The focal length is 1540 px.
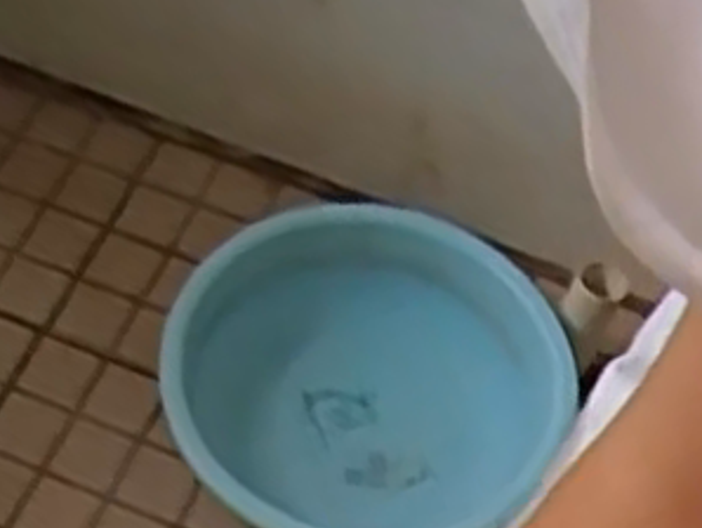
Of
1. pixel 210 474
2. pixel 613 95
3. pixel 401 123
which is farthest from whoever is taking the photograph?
pixel 401 123

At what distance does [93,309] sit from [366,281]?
0.278 m

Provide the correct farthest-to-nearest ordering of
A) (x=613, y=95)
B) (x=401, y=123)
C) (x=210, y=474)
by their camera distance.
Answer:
(x=401, y=123), (x=210, y=474), (x=613, y=95)

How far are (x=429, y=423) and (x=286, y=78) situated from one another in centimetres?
37.6

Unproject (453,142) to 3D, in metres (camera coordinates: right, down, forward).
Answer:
(0.110, -0.131, 1.705)

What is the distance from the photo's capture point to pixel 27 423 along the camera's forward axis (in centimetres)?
151.1

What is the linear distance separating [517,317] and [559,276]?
0.441ft

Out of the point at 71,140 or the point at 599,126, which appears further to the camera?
the point at 71,140

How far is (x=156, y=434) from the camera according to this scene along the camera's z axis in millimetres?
1526

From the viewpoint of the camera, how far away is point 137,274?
1.691m

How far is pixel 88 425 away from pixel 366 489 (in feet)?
0.948

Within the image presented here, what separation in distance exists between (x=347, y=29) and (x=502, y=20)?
0.539 ft

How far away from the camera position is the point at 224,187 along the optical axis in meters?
1.698

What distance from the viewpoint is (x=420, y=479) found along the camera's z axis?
5.070 ft

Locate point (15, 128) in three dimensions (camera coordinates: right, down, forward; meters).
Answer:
(-0.385, -0.157, 1.757)

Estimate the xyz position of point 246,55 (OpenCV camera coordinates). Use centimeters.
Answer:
(-10.5, -20.7, 154.7)

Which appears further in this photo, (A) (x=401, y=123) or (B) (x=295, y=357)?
(A) (x=401, y=123)

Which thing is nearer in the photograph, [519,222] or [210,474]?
[210,474]

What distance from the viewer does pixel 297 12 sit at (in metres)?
1.502

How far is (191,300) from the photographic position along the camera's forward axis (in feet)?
4.701

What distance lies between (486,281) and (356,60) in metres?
0.261

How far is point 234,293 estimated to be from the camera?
4.796 ft

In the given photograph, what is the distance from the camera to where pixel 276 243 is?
4.933ft
